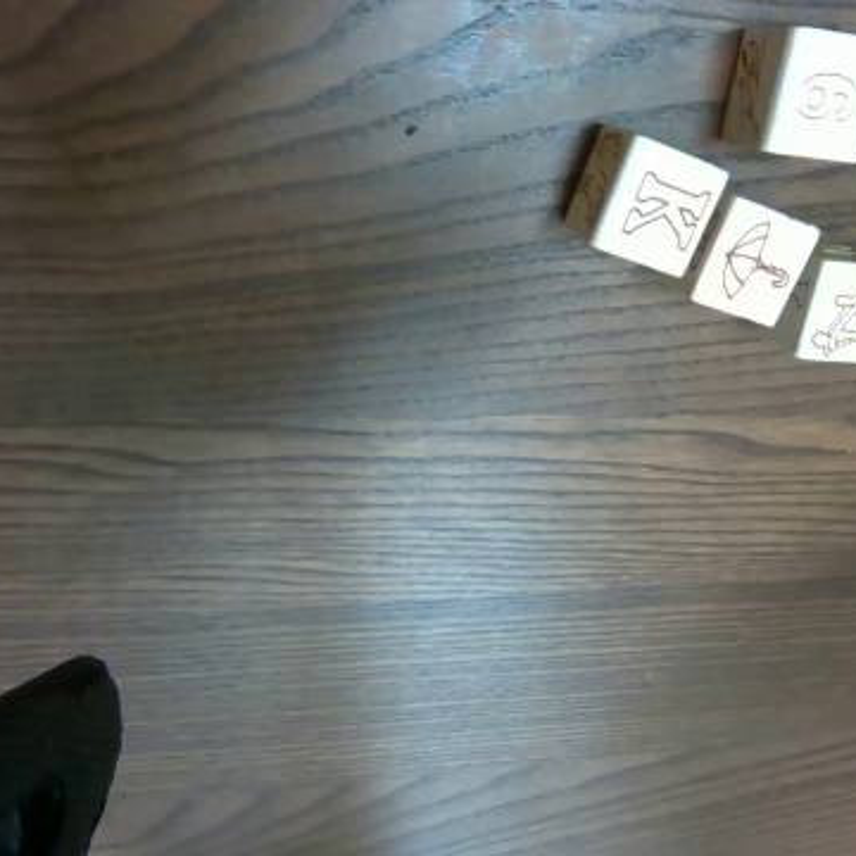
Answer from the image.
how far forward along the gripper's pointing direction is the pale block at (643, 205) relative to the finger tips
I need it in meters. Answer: 0.135 m
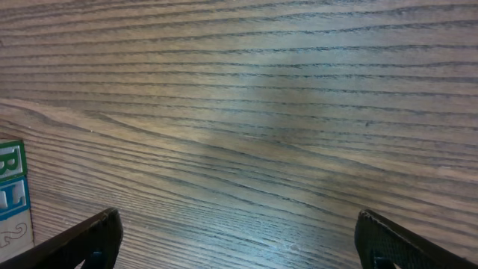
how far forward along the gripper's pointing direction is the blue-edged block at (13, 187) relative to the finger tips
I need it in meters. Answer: 0.087 m
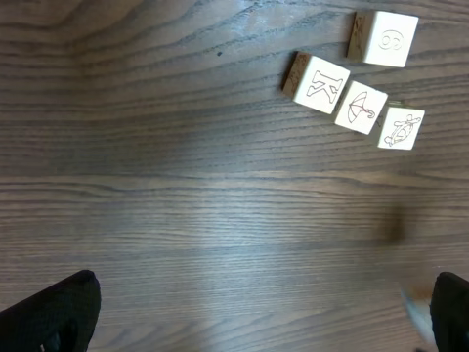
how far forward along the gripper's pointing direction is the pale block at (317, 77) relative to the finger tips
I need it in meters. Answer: 0.135 m
